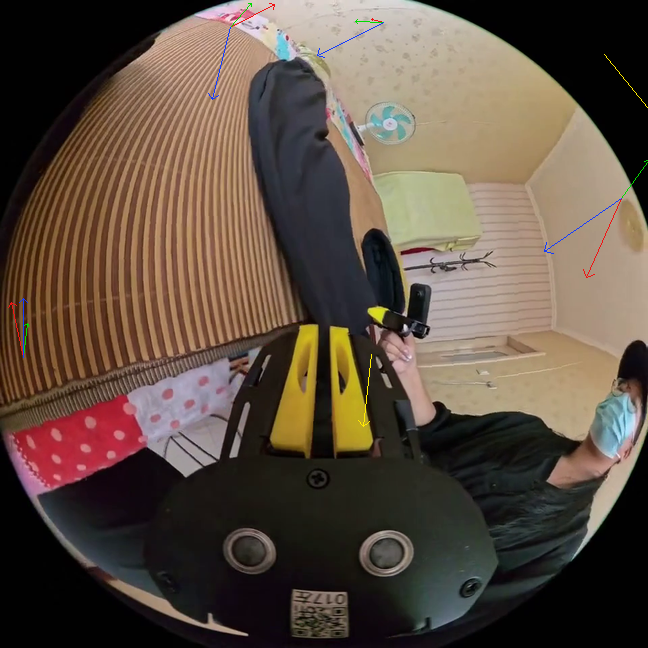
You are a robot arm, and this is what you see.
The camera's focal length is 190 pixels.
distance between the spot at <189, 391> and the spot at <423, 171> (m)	2.52
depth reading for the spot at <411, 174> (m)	1.50
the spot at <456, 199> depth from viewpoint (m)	1.47
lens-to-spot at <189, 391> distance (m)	0.12
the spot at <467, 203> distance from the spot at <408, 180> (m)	0.71
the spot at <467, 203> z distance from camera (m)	1.45
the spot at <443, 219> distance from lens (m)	1.58
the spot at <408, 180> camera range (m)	1.54
